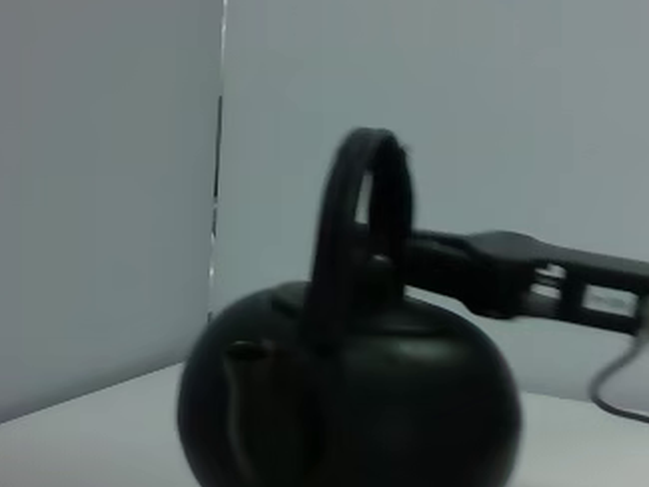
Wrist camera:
range to the point at (340, 212)	39.2 cm
farther from viewpoint the point at (366, 84) vs the point at (24, 240)	the point at (366, 84)
the point at (174, 92) distance to camera	90.8 cm
